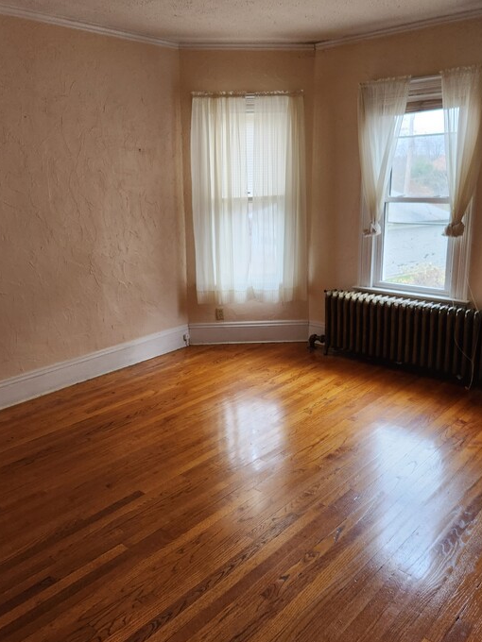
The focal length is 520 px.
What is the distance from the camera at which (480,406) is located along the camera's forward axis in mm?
3646

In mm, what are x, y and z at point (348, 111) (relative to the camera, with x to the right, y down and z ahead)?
(927, -1810, 4436)

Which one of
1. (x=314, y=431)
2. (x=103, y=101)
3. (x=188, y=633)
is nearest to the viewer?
(x=188, y=633)

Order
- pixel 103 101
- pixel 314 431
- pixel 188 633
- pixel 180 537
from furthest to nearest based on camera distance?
pixel 103 101
pixel 314 431
pixel 180 537
pixel 188 633

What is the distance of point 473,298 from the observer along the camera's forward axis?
400cm

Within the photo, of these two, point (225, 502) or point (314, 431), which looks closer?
point (225, 502)

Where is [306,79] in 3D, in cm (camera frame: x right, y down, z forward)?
(59, -216, 457)

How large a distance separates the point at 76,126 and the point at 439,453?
338 centimetres

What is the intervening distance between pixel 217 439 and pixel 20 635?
156 centimetres

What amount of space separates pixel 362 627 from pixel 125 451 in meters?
1.70

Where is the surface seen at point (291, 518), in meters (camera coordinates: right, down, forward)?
(0.23, 0.92, 2.45)

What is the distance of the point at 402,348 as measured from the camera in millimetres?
4208

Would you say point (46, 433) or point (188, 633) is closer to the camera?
point (188, 633)

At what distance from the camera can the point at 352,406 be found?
368cm

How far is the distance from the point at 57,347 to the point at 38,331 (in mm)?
214

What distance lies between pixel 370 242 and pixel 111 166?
2277mm

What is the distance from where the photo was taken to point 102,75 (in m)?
3.99

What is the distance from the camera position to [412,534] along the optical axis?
233 cm

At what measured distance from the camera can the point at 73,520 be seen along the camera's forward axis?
2482 mm

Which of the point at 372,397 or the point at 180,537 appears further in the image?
the point at 372,397

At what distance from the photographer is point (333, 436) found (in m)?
3.24

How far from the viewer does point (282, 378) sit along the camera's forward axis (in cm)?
423

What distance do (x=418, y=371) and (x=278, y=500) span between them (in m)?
2.20
